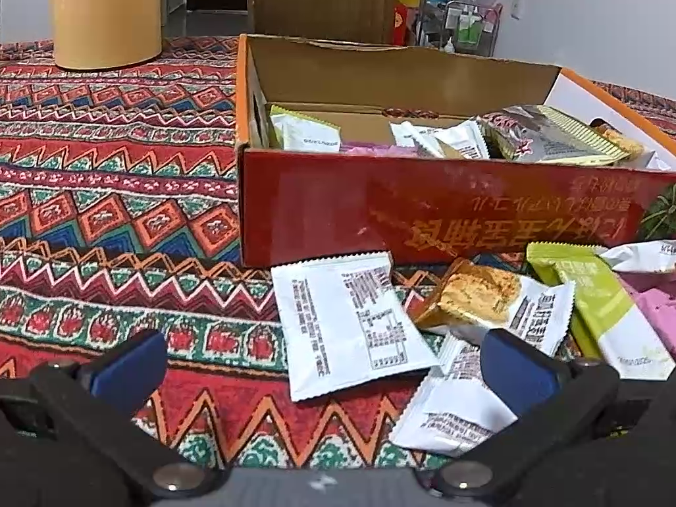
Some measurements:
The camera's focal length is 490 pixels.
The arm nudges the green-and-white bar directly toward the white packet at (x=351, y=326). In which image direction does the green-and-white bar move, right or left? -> left
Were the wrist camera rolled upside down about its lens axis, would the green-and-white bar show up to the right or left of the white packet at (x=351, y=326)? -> left
